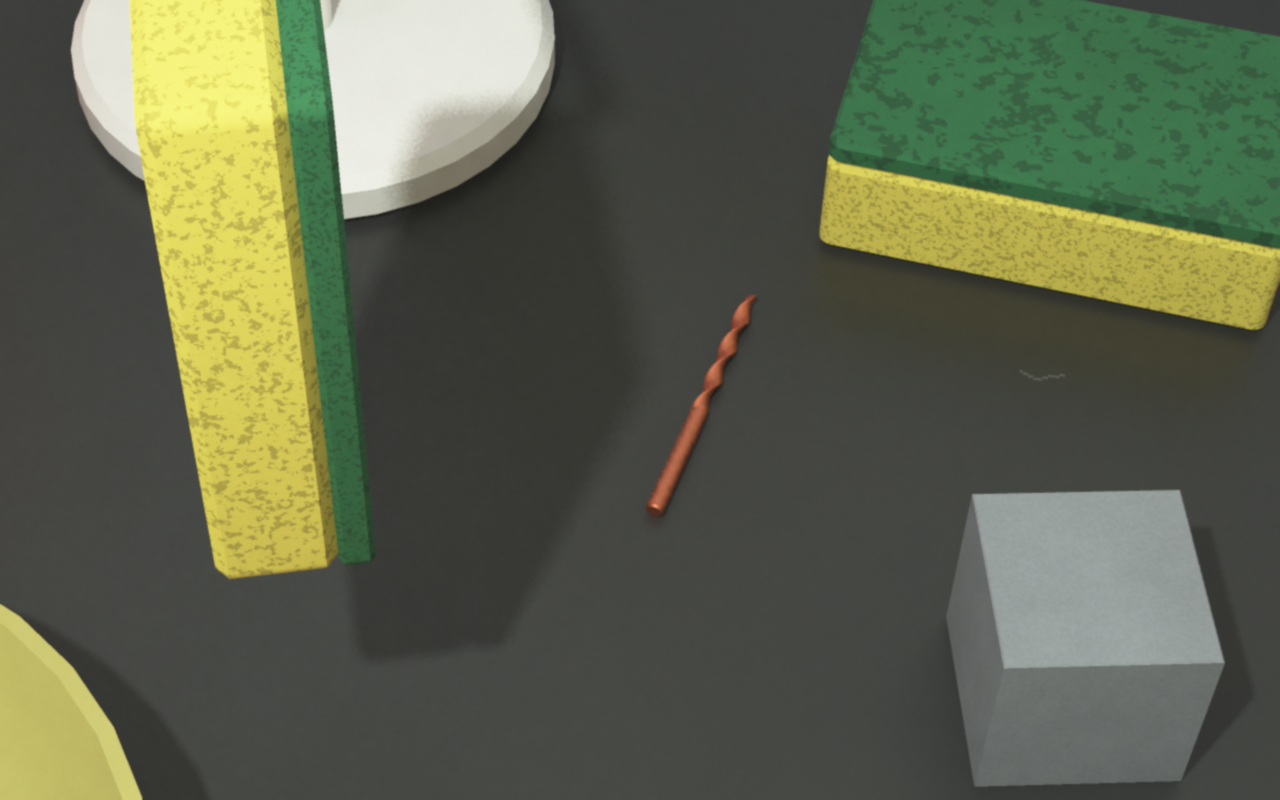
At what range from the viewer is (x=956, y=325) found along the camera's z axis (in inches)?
21.05

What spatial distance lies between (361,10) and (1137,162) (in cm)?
19.5

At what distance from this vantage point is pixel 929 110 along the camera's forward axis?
1.751ft

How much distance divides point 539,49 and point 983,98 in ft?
0.365

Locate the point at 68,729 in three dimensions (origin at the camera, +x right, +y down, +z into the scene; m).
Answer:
(-0.099, 0.057, 0.403)

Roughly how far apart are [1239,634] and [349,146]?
0.230m

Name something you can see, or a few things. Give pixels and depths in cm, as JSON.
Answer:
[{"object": "cube", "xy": [1081, 638], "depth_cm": 42.7}]

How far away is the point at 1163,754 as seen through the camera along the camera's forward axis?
1.468 feet

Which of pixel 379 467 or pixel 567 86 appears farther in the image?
pixel 567 86

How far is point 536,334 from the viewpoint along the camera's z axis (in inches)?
20.84

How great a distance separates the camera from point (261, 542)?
0.368 meters

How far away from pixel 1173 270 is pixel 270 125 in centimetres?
27.9

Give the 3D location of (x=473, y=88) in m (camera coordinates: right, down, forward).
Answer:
(-0.040, -0.075, 0.563)

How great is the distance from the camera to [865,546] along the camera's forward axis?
49.2 centimetres

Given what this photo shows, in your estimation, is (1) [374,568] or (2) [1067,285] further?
(2) [1067,285]

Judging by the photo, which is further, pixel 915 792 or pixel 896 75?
pixel 896 75

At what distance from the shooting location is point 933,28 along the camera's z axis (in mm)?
553

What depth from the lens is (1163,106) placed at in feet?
1.761
